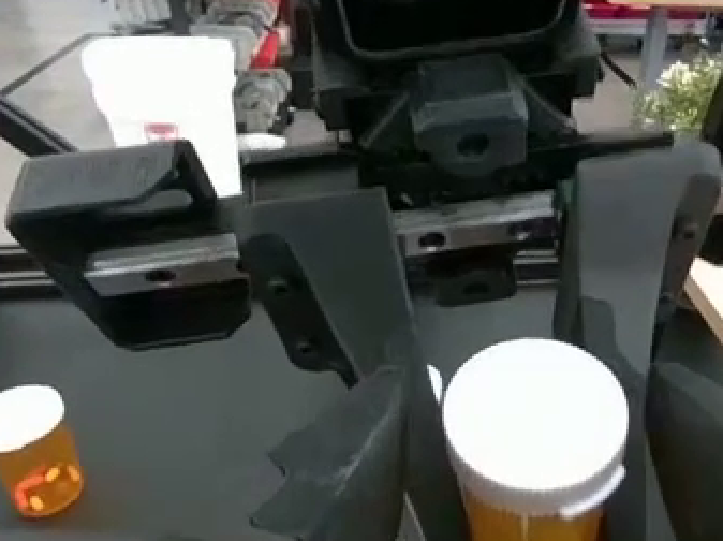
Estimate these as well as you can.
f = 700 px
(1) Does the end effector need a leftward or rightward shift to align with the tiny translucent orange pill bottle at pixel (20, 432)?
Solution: Left.
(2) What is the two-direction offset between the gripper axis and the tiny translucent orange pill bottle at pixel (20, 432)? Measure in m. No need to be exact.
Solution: Move 0.25 metres left and 0.16 metres down.
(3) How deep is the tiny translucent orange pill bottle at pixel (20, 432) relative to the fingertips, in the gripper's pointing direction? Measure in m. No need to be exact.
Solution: ~0.23 metres.
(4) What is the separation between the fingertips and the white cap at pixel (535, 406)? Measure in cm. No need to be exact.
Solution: ~1 centimetre.
